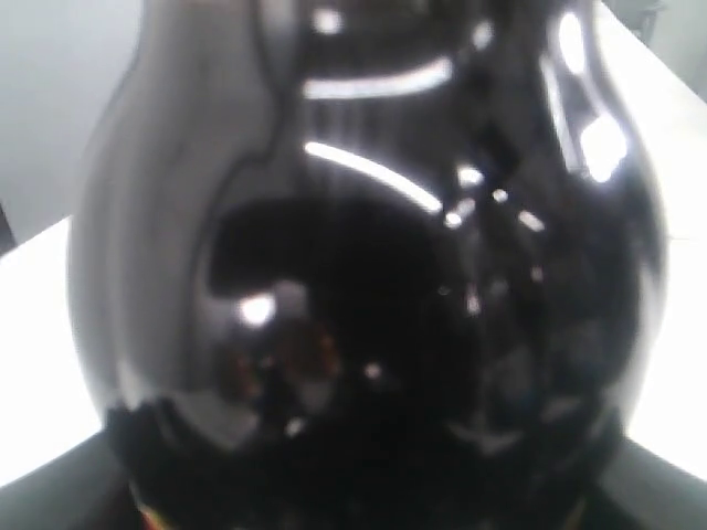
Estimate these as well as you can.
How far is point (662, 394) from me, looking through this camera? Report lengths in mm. 304 mm, roughly.
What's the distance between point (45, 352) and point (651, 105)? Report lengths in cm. roughly 76.6 cm
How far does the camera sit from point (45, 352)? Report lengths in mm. Approximately 365 mm.
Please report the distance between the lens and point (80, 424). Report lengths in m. About 0.306 m.
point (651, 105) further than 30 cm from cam Yes.
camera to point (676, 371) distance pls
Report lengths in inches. Close to 12.5 in.
